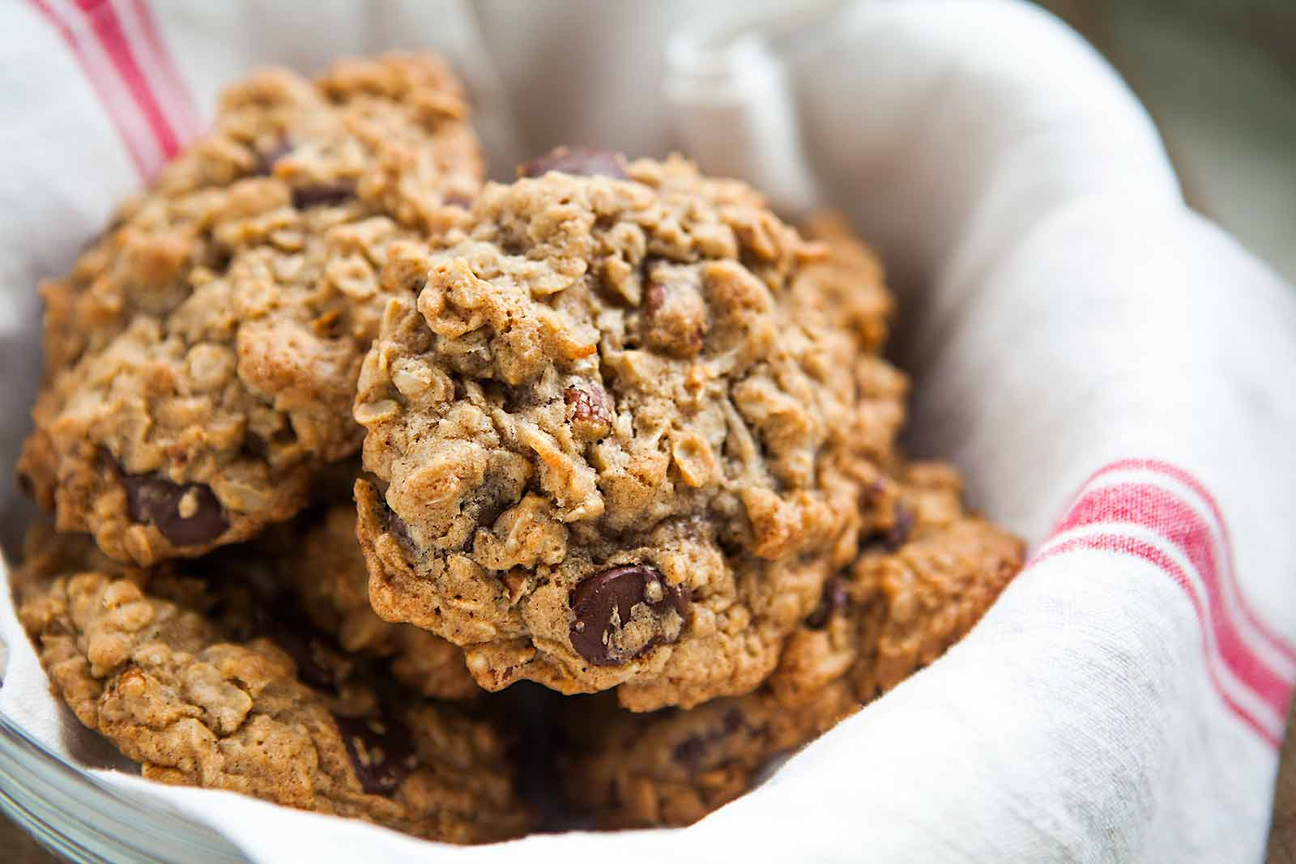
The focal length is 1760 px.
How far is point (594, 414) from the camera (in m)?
0.22
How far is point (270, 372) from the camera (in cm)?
22.7
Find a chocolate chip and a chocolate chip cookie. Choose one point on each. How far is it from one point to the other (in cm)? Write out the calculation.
Chocolate chip: at (619, 611), depth: about 21.5 cm
Chocolate chip cookie: at (624, 430), depth: about 21.9 cm
Difference in the image plane: about 2.2 cm
Depth difference = 21.9 - 21.5 = 0.4 cm
Total distance = sqrt(difference in the image plane^2 + depth difference^2) = sqrt(2.2^2 + 0.4^2) = 2.2 cm
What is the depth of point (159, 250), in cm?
24.3
